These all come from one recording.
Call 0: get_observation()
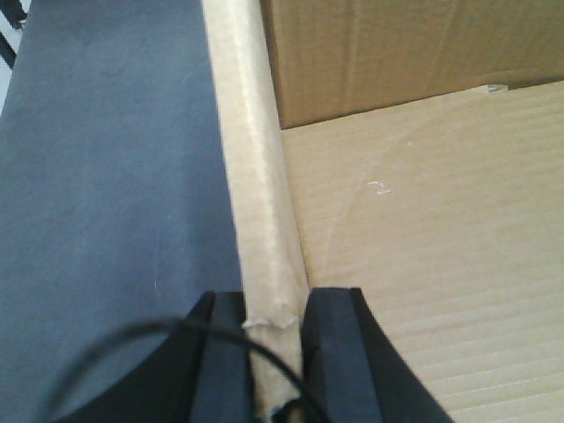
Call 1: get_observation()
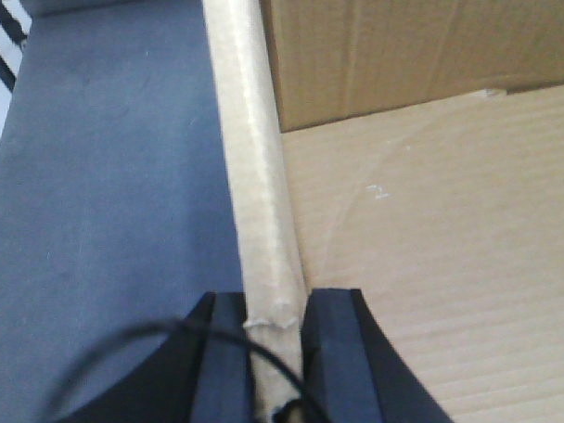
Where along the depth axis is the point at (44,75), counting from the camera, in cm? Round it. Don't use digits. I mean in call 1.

Seventy-four centimetres

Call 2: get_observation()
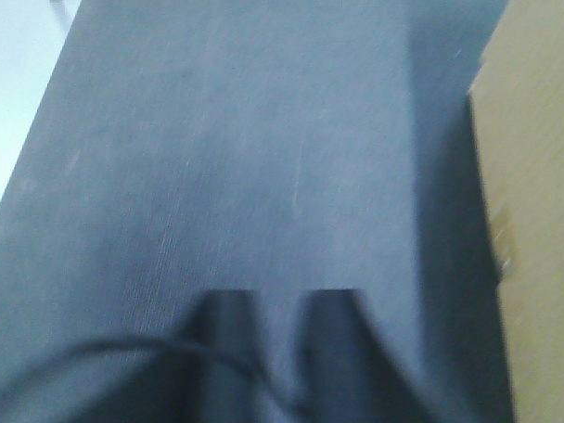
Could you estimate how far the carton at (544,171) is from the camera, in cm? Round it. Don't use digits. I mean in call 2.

Twenty-seven centimetres

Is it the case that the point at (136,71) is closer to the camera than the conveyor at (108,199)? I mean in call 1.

No

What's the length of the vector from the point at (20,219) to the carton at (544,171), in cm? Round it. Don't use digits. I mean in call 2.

Thirty-eight centimetres

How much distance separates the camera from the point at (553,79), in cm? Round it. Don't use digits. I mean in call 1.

Thirty-three centimetres

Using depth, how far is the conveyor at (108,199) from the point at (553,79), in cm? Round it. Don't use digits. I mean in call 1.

Fifty-one centimetres

